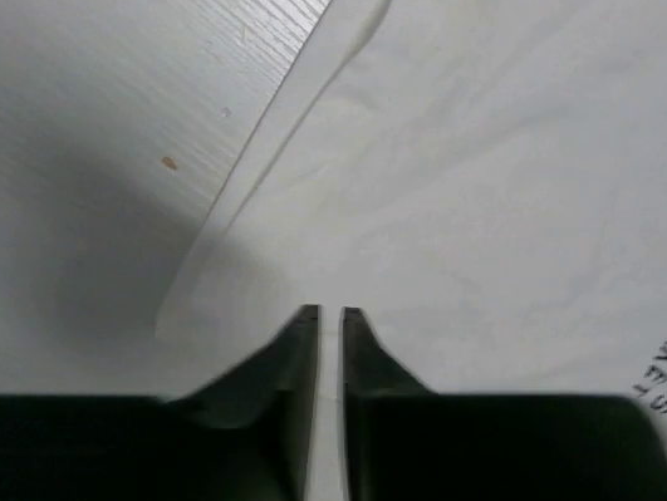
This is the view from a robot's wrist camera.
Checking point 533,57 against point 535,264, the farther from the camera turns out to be point 535,264.
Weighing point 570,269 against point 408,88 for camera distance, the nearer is point 408,88.
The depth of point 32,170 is 182 mm.
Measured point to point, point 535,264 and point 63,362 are 231 mm apart.
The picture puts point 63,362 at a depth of 210 mm.
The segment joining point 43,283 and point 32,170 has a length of 45 mm.
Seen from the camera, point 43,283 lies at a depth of 197 mm.
